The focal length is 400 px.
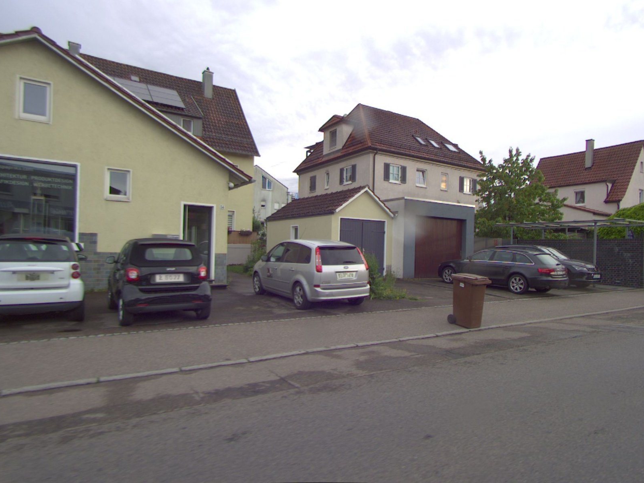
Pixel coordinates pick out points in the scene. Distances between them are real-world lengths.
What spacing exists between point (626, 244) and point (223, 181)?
54.2 ft

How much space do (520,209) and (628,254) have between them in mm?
7859

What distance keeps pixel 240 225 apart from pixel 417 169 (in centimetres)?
1440

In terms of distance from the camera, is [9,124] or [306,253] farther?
[9,124]

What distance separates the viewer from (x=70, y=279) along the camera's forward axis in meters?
7.25

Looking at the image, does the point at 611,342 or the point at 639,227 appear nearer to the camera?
the point at 611,342

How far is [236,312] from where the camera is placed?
8.56 meters

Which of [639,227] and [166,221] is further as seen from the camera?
[639,227]

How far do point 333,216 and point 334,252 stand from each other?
621cm

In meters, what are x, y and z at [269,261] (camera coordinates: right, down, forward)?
(-1.43, 0.53, 10.70)

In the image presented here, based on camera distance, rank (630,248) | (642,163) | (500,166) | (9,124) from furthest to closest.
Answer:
(642,163) > (500,166) > (630,248) > (9,124)

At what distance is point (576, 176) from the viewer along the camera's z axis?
36170 mm

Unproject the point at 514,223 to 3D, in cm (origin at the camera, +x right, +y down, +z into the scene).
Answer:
(1162, -101, 2395)

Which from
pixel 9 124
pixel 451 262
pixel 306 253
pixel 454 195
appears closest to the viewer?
pixel 306 253

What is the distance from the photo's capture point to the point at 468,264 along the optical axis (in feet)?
48.4

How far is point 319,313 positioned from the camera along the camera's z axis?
28.5 feet

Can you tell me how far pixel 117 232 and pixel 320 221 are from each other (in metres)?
7.28

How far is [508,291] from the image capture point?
13.1 metres

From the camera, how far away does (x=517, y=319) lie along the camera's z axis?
906 cm

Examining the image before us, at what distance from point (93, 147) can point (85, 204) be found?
1546 millimetres

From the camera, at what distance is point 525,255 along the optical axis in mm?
13085

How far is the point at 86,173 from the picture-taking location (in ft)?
35.9

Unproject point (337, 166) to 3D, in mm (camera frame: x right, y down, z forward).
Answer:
(1081, -5221, 28572)
